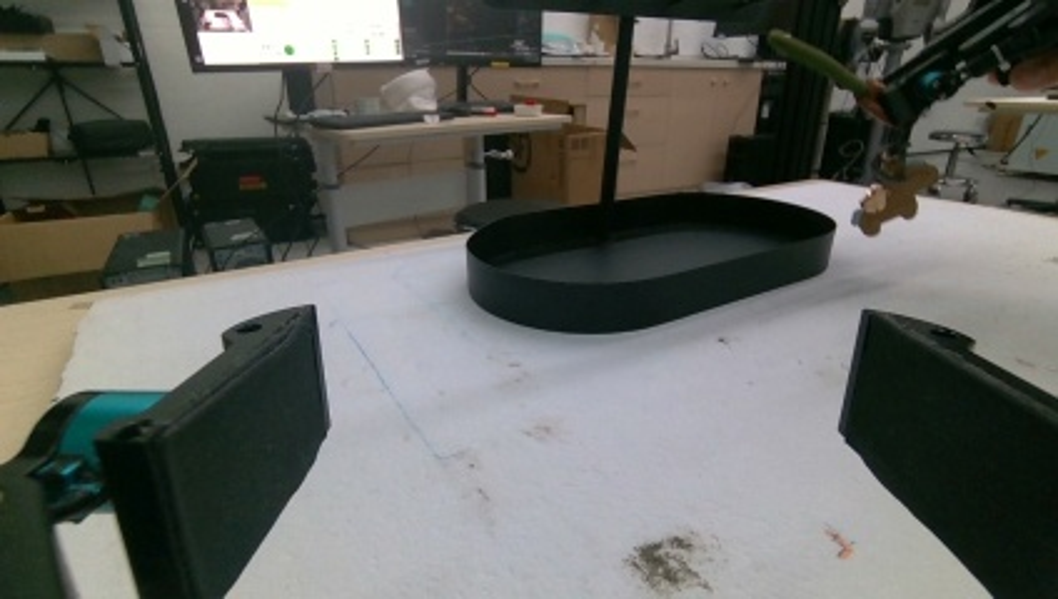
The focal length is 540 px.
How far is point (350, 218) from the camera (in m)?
1.935
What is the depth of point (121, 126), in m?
2.465
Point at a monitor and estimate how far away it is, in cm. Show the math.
Location: (250, 33)
Opposite edges: (183, 36), (400, 36)
Apparent size = 400 - 183 = 217 px
True size ≈ 60.2 cm
Distance from the camera = focal length * true size / apparent size = 540 * 60.2 / 217 = 149.8 cm
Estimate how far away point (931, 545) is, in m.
0.162
